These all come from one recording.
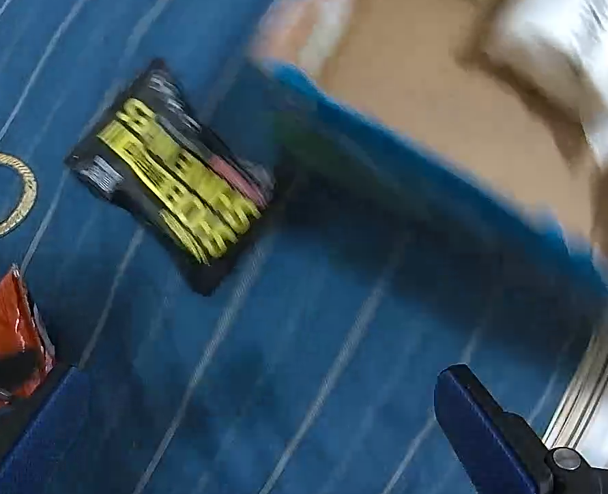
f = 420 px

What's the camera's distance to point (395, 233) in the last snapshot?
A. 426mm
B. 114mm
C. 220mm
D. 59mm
C
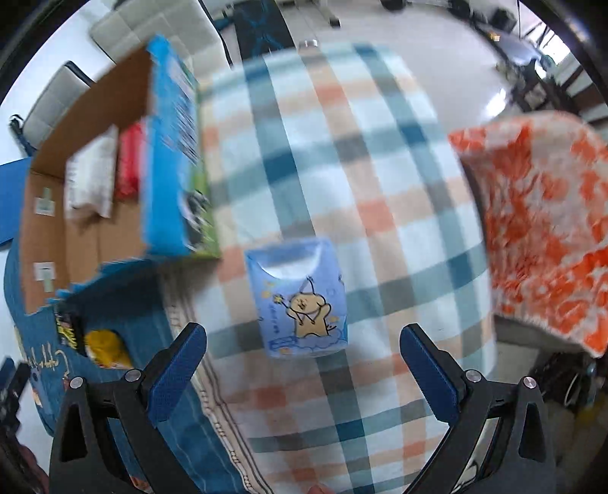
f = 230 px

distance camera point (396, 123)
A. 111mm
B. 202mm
B
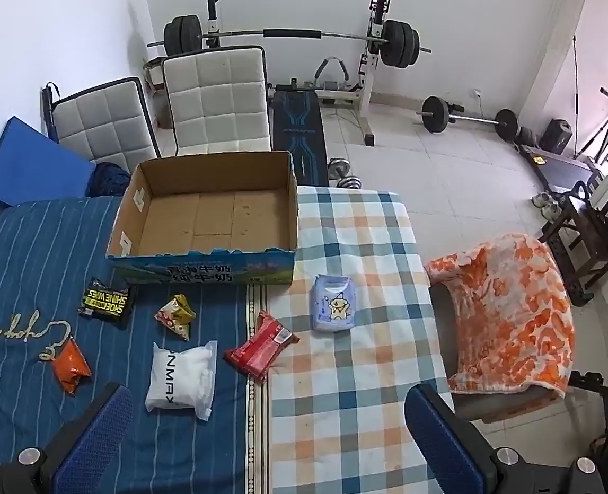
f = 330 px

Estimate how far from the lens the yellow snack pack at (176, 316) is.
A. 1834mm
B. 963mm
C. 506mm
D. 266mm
C
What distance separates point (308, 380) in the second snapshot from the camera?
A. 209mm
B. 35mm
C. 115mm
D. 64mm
A
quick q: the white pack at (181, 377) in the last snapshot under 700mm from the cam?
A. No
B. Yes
B
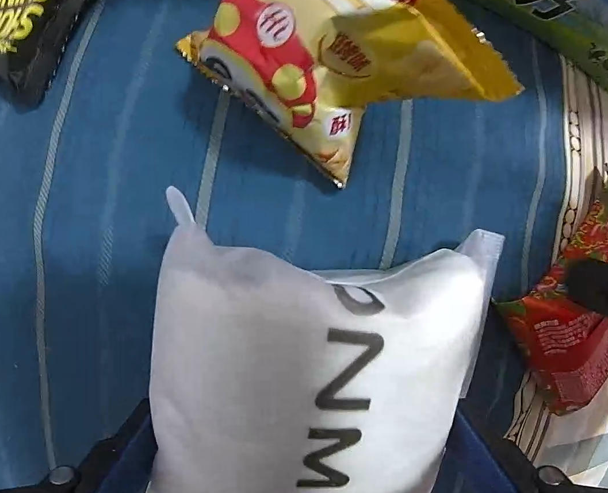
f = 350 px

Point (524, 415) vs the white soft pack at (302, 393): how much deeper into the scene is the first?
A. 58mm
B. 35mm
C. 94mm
A
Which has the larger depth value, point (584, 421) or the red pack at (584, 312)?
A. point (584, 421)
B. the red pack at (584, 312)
A
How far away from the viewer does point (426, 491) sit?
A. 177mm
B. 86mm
B
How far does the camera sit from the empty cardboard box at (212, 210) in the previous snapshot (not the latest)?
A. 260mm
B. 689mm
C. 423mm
B
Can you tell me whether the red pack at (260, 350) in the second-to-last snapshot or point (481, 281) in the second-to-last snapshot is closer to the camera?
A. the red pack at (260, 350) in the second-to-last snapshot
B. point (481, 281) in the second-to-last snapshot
A
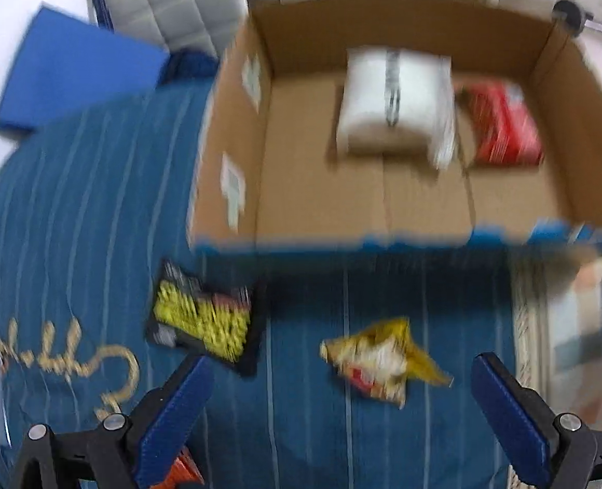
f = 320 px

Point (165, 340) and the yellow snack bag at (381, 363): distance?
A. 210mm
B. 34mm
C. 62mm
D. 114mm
A
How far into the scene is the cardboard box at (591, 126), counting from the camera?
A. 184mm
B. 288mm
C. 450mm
A
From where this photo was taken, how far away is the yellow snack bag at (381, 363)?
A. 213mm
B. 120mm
A
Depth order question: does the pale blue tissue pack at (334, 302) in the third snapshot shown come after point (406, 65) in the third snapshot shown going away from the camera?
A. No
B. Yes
A
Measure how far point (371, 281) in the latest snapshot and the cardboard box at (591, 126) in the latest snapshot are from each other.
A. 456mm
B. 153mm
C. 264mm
C
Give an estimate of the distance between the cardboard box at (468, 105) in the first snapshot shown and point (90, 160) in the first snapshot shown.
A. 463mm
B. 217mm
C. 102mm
B
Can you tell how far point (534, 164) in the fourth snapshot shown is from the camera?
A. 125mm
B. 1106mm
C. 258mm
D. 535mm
A
